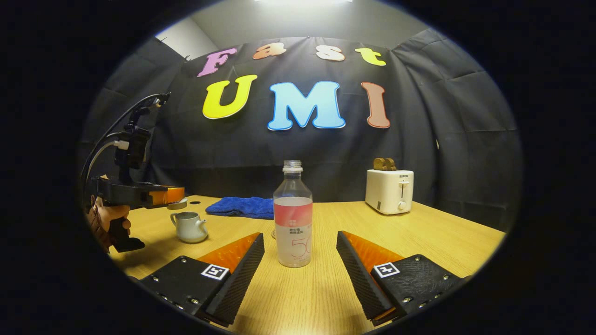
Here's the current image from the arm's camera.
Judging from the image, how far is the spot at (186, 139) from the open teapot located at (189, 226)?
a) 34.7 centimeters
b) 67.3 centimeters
b) 67.3 centimeters
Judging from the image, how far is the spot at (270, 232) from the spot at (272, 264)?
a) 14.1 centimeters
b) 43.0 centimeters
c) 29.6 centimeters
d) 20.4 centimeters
a) 14.1 centimeters
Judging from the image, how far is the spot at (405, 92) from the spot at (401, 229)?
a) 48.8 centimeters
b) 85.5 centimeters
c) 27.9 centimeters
b) 85.5 centimeters
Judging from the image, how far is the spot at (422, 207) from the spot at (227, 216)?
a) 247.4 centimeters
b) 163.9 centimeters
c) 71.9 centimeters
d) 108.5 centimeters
c) 71.9 centimeters
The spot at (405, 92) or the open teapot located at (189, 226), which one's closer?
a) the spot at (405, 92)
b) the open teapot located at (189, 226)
b) the open teapot located at (189, 226)
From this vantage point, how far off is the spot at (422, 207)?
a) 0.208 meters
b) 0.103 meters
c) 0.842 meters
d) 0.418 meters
d) 0.418 meters
